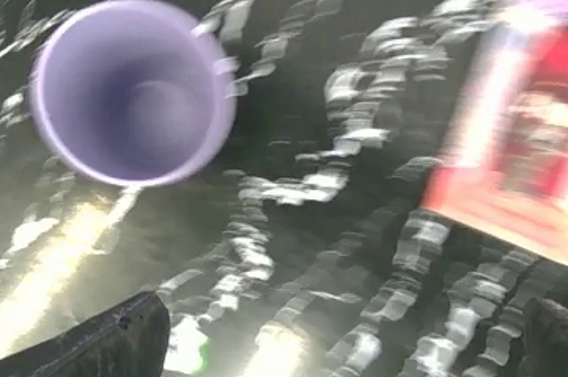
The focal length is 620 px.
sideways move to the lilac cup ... left by 14.5 cm
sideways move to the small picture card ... right by 14.9 cm
